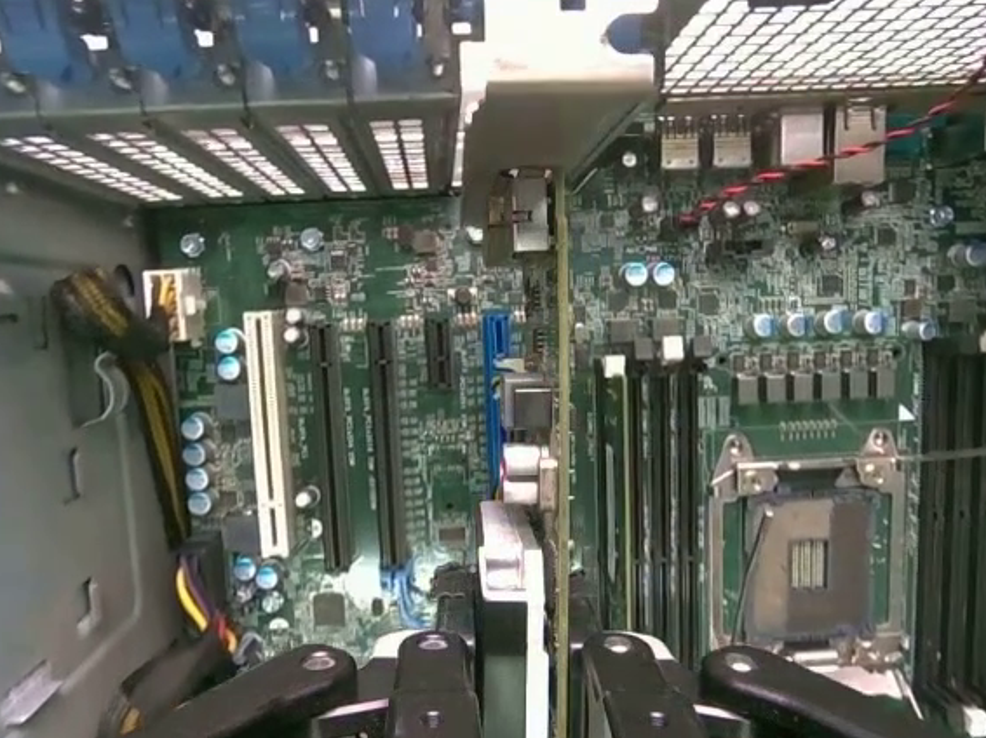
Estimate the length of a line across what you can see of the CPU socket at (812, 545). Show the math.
Actual size ≈ 7.7 cm
Endpoints: (708, 547), (905, 544)
Apparent size = √((905 − 708)² + (547 − 544)²) = 197 px
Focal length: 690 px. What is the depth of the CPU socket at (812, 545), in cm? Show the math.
Distance = focal length × actual size / apparent size = 690 × 7.7 / 197 = 27.0 cm
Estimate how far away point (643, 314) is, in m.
0.25
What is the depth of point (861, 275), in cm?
25.0
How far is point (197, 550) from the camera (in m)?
0.23
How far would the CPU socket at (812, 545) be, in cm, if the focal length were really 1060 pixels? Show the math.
Distance = focal length × actual size / apparent size = 1060 × 7.7 / 197 = 41.4 cm
